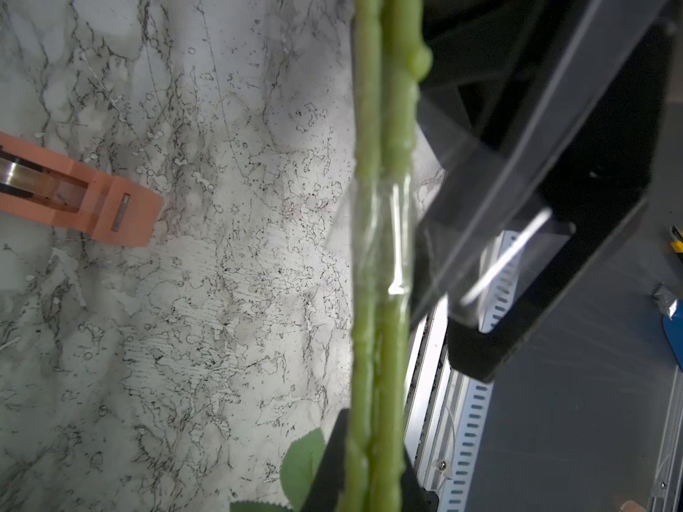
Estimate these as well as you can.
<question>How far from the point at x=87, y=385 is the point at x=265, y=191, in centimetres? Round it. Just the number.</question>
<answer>21</answer>
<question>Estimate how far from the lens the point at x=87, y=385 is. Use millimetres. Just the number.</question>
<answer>242</answer>
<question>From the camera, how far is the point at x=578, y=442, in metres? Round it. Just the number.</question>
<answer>0.40</answer>
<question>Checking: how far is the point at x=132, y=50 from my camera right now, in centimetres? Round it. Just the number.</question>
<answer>25</answer>
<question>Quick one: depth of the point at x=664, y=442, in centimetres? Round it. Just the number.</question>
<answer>45</answer>
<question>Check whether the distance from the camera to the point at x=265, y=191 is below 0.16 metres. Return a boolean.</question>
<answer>False</answer>
